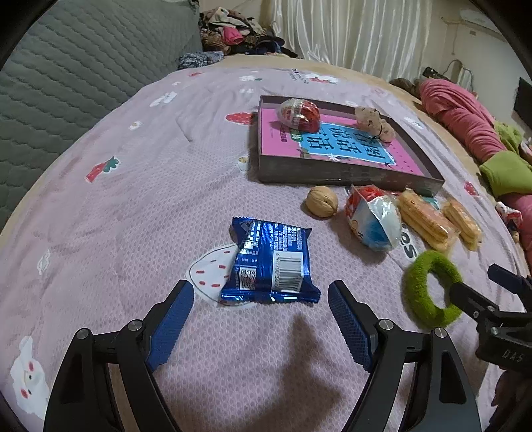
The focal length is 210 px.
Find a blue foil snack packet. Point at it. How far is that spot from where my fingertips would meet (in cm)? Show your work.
Where the fingertips would meet: pixel (262, 281), depth ~ 13.1 cm
Blue foil snack packet: pixel (270, 270), depth ~ 14.1 cm
Forward = object depth - fingertip depth = 14.1 - 13.1 = 1.0 cm
Right of the fingertips ~ 0.6 cm
Down from the fingertips ~ -0.5 cm
Distance = sqrt(forward**2 + right**2 + down**2) = sqrt(1.0**2 + 0.6**2 + (-0.5)**2) = 1.3 cm
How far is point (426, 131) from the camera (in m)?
0.431
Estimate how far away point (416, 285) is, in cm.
13.4
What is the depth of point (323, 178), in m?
0.240
